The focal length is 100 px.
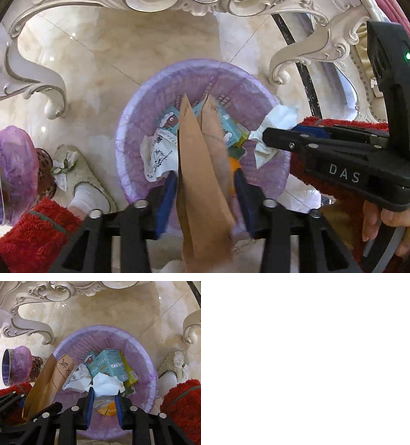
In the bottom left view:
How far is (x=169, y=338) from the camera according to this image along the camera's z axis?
0.344 m

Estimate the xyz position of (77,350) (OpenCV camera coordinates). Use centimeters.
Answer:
(-5.9, -3.3, 24.2)

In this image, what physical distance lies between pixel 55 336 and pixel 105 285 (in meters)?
0.472

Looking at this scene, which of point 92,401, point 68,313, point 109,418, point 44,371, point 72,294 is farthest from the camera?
point 68,313

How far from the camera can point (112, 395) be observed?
0.101 metres

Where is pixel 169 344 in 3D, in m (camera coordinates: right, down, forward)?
(0.300, -0.083, 0.343)

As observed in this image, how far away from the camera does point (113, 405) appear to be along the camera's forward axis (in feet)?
0.733

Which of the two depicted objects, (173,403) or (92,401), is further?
(173,403)

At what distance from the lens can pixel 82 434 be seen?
18.1 cm

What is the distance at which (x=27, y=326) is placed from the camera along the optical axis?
30.4cm

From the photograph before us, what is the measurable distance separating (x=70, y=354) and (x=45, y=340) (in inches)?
13.08

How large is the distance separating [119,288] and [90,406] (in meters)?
0.191

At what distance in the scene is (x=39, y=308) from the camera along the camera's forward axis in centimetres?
62.0

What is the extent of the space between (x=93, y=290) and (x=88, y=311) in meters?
0.351

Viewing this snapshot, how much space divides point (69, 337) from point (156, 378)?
0.204m

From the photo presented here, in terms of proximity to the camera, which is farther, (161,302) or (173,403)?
(161,302)

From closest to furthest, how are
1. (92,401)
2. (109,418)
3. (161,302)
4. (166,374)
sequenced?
(92,401) → (109,418) → (166,374) → (161,302)

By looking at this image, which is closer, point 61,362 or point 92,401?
point 92,401

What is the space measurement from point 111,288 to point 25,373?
50.1 centimetres

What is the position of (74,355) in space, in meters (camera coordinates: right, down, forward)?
(-0.069, -0.020, 0.251)

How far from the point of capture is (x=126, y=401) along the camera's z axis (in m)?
0.088

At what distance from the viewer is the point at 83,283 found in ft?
0.420

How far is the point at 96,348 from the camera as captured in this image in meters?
0.247
